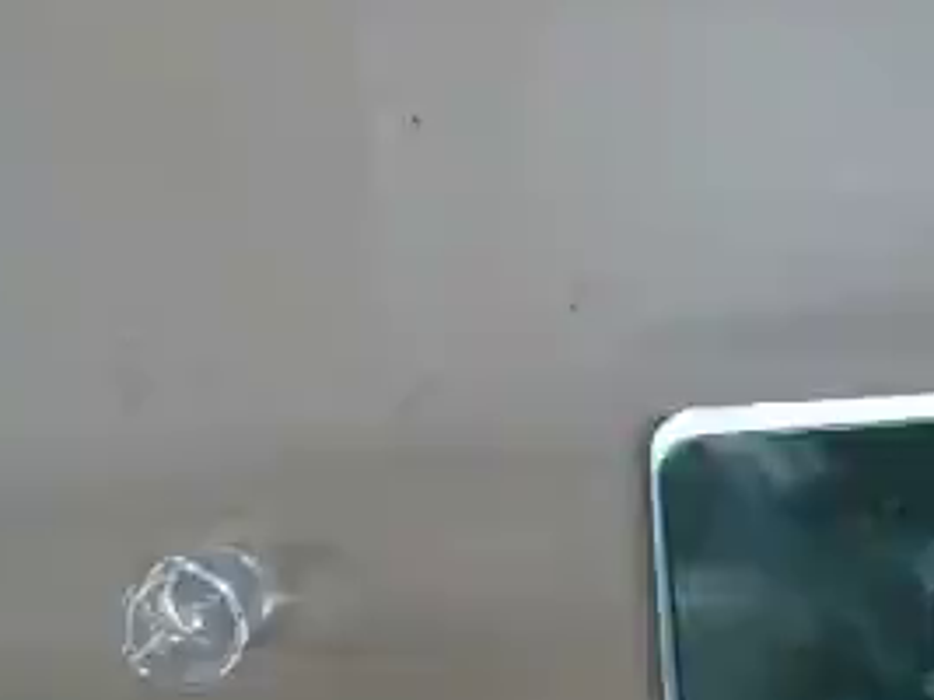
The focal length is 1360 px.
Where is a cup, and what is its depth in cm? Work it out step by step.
Location: (194, 617)
Opposite edges: (138, 673), (256, 554)
Apparent size = √((256 - 138)² + (673 - 554)²) = 168 px
True size ≈ 7.4 cm
Distance = focal length · true size / apparent size = 1360 · 7.4 / 168 = 59.9 cm
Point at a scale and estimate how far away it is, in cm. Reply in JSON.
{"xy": [827, 617], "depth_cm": 57.8}
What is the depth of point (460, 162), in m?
0.568
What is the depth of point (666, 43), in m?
0.565
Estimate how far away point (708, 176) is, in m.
0.572
